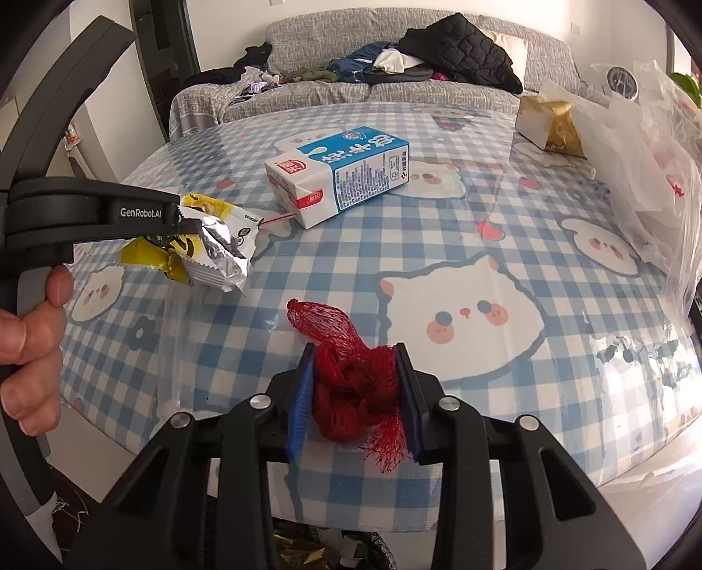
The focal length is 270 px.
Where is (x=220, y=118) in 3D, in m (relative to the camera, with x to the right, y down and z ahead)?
(-0.591, -0.717, 0.889)

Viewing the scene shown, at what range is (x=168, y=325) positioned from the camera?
156 mm

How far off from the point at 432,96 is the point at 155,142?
283.9cm

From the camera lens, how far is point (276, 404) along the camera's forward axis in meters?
0.074

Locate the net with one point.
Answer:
(351,385)

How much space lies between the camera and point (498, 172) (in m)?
0.251

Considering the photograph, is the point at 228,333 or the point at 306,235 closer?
the point at 228,333

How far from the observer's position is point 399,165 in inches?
8.38

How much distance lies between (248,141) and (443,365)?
0.425m

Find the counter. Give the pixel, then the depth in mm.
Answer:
[460, 237], 187 mm

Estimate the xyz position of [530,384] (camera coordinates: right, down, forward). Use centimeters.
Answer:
(9.1, 5.3, 11.6)

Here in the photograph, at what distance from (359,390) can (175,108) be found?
4.483ft

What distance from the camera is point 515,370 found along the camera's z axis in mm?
122

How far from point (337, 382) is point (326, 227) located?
13.1 centimetres

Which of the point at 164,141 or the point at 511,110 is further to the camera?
the point at 164,141

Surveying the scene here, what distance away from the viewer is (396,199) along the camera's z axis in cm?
22.2

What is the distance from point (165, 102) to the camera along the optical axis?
2256 mm

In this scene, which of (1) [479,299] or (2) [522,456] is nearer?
(2) [522,456]

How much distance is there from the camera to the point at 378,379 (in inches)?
4.03
